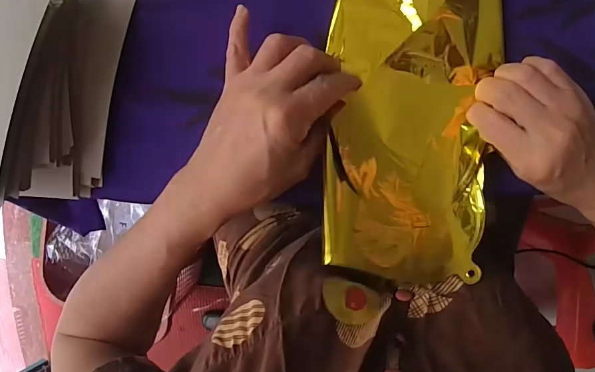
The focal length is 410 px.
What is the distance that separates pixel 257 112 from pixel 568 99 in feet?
0.684

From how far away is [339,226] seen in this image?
10.21 inches

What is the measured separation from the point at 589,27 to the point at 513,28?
81 millimetres

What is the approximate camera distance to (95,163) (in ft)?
1.095

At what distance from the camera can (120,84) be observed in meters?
0.335

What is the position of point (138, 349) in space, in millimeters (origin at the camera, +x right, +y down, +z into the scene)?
(-152, 153, 339)

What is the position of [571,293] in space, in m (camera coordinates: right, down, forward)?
(0.513, 0.226, 0.641)

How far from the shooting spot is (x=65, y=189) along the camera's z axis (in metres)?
0.325

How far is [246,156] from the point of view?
0.255 meters

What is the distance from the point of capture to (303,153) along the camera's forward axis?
27.4 centimetres

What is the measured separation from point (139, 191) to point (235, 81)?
0.464 ft

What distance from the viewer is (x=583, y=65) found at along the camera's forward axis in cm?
28.0

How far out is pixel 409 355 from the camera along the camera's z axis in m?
0.223

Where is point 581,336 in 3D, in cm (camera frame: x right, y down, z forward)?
(52.3, 31.0, 60.5)

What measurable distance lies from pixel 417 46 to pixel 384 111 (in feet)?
0.186

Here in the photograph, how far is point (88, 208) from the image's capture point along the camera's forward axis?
1.984 ft
